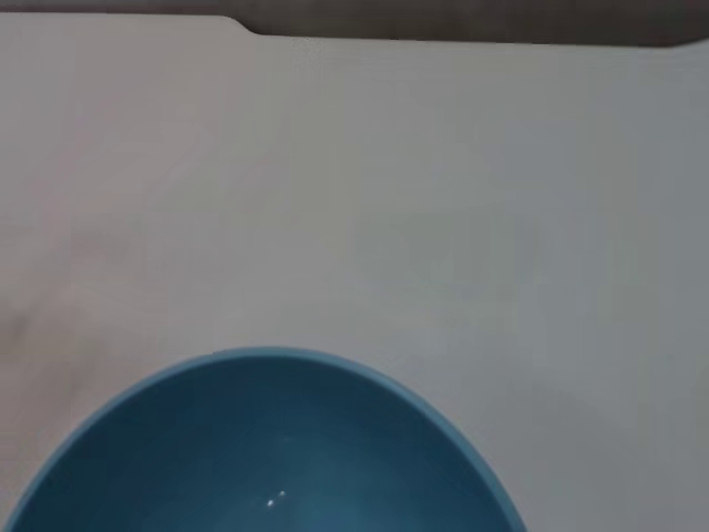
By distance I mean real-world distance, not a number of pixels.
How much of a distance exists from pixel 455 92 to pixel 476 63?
29mm

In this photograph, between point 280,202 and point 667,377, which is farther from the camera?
point 280,202

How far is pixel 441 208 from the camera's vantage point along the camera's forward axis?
38.7 centimetres

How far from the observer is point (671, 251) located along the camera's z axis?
34.1 centimetres

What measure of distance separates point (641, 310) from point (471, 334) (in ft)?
0.269

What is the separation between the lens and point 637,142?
38.3 cm

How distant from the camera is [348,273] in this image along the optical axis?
14.74 inches

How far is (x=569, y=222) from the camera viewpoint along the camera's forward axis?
0.365m

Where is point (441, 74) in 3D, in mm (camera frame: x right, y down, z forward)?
(53, -128, 448)

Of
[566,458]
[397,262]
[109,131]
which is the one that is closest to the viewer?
[566,458]

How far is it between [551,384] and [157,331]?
214 mm

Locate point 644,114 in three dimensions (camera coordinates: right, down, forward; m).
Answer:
(0.164, -0.089, 0.393)

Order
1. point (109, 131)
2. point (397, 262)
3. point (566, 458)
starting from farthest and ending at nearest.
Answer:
point (109, 131), point (397, 262), point (566, 458)

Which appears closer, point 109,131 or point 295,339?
point 295,339

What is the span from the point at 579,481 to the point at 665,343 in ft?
0.256

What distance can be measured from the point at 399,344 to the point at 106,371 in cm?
16.4

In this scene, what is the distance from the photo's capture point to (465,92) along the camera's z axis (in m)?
0.434

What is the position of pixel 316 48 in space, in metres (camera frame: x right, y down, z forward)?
(-0.033, -0.159, 0.487)

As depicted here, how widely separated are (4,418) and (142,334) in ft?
0.278

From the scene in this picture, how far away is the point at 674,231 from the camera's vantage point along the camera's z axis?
1.138ft

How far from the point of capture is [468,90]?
435 mm

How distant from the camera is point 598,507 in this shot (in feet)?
0.927

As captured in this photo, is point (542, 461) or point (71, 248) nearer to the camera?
point (542, 461)
